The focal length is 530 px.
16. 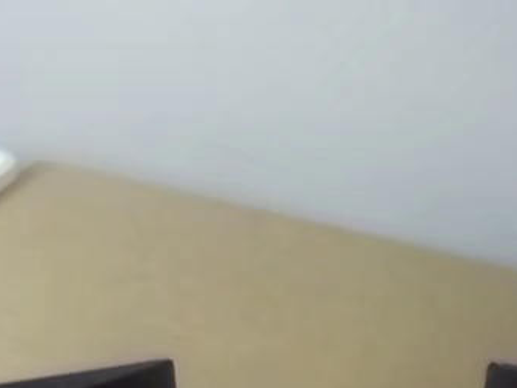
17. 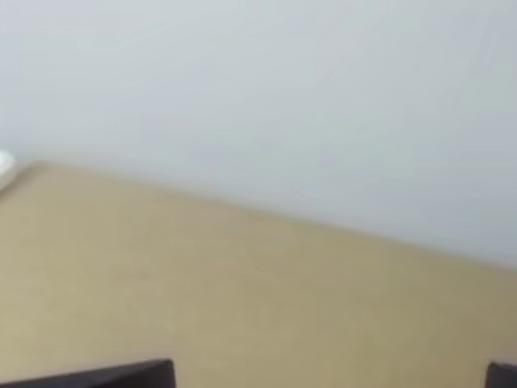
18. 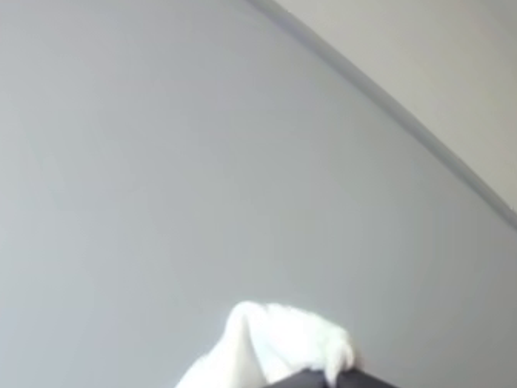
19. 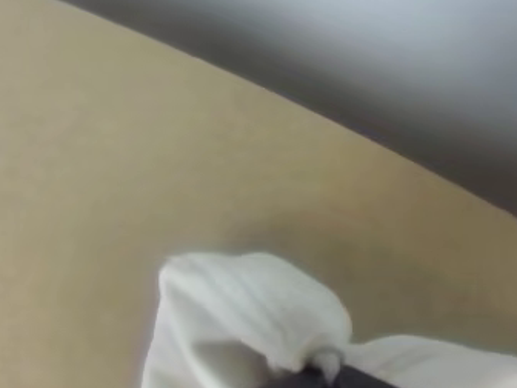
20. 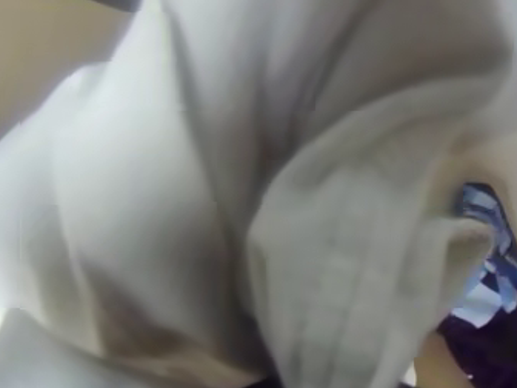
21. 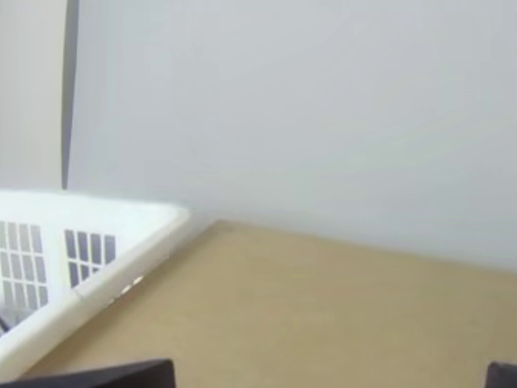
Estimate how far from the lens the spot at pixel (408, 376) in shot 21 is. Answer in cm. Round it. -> approximately 33 cm
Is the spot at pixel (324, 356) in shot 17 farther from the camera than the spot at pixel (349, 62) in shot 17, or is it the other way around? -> the spot at pixel (349, 62) in shot 17
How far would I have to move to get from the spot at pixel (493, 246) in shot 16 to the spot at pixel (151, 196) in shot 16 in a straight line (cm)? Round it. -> approximately 52 cm
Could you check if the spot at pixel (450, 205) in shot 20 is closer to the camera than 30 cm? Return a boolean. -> false
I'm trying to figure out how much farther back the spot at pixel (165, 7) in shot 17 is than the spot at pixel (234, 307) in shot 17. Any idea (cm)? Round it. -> approximately 34 cm
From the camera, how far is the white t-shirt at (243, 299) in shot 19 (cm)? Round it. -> approximately 14 cm
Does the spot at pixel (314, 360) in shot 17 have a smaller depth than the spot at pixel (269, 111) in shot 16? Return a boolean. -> true
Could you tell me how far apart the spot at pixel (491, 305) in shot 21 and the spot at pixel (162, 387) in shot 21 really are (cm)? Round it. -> approximately 41 cm
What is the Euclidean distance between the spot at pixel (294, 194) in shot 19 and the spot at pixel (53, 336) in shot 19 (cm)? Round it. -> approximately 9 cm
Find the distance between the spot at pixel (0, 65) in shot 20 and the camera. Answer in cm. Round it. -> approximately 27 cm
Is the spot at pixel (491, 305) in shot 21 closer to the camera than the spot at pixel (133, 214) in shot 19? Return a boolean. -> false
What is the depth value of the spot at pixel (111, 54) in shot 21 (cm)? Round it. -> approximately 84 cm
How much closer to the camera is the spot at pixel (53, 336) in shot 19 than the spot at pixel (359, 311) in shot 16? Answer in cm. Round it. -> 25 cm
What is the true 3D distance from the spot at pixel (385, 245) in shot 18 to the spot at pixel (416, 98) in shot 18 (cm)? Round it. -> approximately 32 cm
